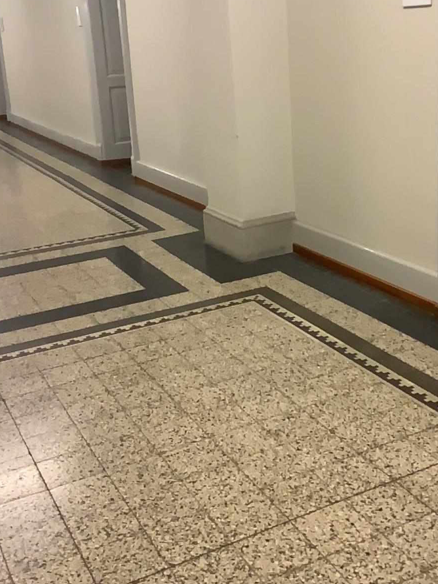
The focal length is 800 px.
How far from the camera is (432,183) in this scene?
153 inches

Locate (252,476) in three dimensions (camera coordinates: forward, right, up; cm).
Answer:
(276, 11, -62)

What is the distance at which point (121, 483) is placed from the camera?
2.78 metres

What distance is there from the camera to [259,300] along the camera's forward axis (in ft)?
14.4

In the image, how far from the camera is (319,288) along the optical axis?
4.47 m

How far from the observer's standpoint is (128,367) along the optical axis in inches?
145

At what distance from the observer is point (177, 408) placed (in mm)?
3280

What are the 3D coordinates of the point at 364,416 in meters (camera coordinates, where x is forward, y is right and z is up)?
(3.09, 0.56, -0.48)

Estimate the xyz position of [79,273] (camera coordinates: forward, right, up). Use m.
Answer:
(5.01, -0.86, 0.12)

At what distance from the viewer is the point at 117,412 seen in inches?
129

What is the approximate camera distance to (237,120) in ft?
15.7

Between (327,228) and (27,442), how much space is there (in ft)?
8.05

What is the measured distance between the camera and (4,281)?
4.98 meters
